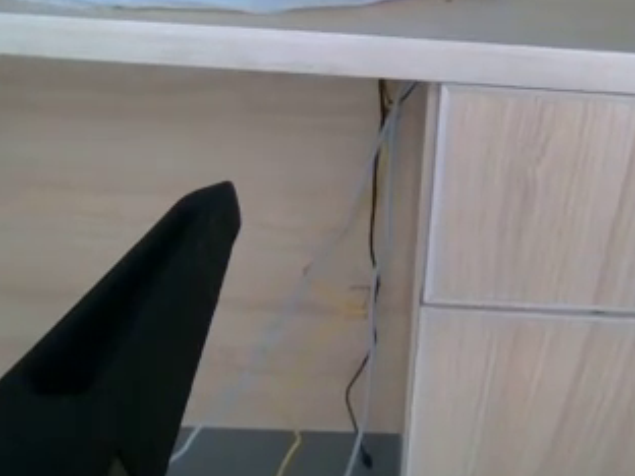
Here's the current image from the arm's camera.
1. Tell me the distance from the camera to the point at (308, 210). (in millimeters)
898
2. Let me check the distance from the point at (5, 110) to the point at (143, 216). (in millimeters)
205
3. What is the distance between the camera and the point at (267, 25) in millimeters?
265
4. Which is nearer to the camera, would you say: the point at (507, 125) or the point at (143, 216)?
point at (507, 125)
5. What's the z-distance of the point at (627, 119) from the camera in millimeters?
252
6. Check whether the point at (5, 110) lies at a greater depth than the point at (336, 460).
no
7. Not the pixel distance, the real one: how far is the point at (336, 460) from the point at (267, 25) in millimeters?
986
